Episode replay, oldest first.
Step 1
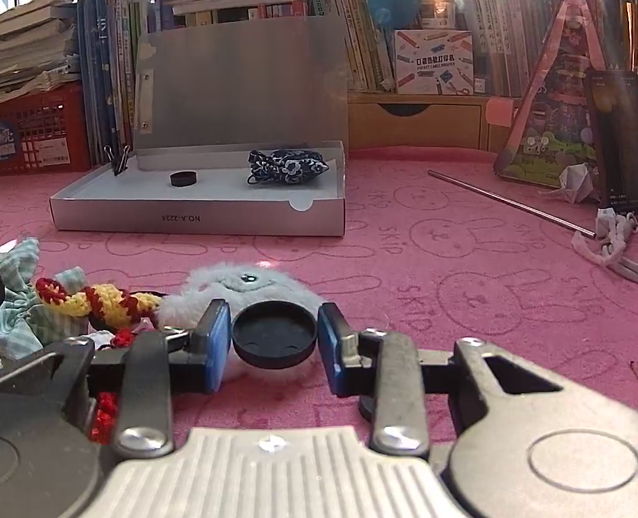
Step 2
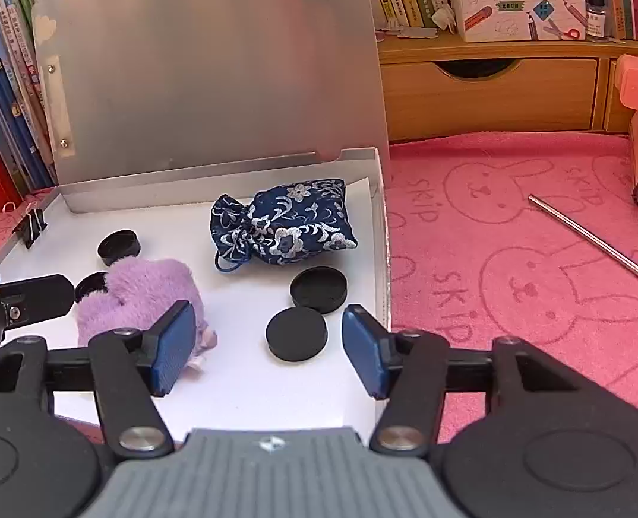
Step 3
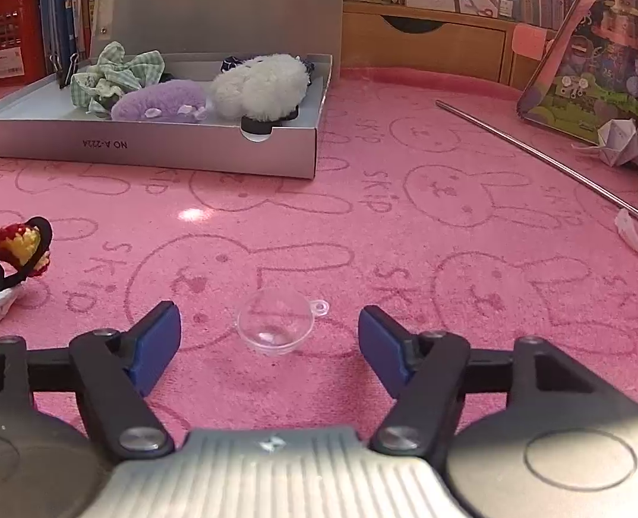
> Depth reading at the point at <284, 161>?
0.276 m
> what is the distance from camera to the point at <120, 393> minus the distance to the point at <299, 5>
-0.366 m
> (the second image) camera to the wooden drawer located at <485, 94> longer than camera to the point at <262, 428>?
Yes
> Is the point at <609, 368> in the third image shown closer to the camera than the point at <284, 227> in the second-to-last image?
Yes
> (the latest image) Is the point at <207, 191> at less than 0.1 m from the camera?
No
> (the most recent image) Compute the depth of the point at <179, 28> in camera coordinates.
0.455 m
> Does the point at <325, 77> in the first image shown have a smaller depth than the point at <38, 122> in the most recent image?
No
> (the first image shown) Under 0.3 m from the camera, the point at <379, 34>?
No
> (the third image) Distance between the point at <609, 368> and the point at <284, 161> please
0.222 m
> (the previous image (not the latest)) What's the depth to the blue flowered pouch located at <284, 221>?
0.275 m
